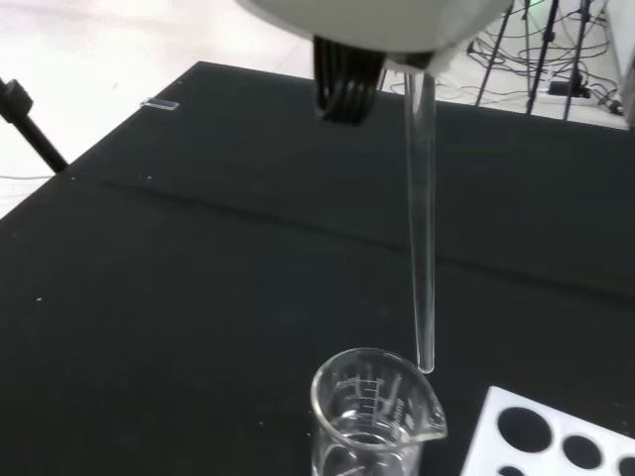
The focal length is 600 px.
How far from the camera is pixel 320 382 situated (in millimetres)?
346

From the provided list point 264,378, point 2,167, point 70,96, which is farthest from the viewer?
point 70,96

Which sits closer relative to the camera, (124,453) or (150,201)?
(124,453)

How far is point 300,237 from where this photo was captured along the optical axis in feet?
1.951

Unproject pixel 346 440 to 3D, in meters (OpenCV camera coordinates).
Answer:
(0.014, 0.104, 0.312)

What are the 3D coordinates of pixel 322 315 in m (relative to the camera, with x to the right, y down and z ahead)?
(0.002, 0.065, 0.513)

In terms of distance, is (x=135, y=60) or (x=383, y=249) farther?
(x=135, y=60)

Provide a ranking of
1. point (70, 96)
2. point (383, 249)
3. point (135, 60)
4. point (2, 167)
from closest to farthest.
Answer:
point (383, 249), point (2, 167), point (70, 96), point (135, 60)

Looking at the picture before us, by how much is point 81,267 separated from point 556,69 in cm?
254.9

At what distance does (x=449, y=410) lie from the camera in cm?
44.4

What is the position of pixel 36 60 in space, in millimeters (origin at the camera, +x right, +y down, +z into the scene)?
(-1257, -790, 2709)

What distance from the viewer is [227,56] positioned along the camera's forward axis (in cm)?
280.3

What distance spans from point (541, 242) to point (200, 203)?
0.346 meters

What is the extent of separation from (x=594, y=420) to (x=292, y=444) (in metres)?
0.218

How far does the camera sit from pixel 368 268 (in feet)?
1.842

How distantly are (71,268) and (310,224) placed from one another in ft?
0.740

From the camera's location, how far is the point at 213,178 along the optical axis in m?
0.671

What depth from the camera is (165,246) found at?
579 millimetres

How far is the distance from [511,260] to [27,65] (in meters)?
2.658

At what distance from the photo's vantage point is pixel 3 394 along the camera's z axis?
1.459ft

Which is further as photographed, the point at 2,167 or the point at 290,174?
the point at 2,167

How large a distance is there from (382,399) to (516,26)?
3181 mm

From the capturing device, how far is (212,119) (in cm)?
77.6
